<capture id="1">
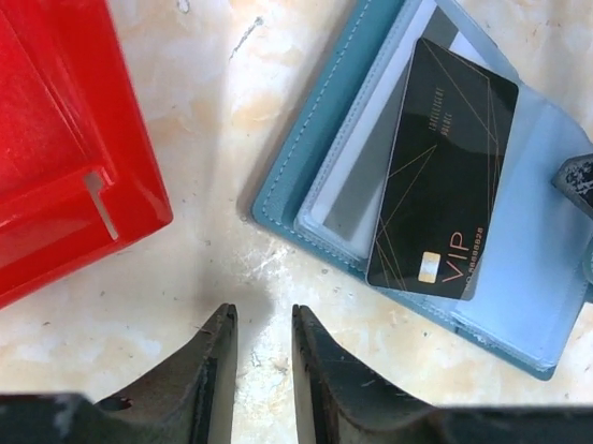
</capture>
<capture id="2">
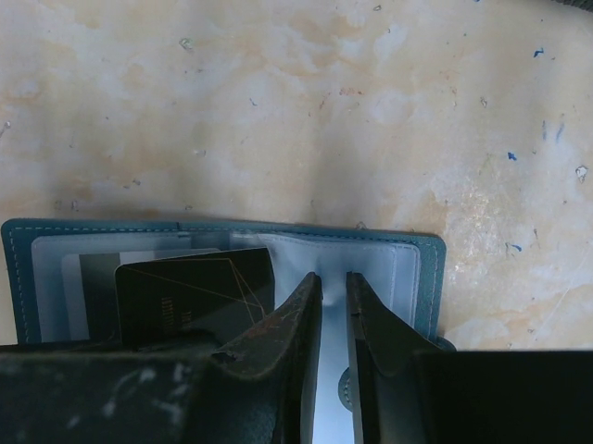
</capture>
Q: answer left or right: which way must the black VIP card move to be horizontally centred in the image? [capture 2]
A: right
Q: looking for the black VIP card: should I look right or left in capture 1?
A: right
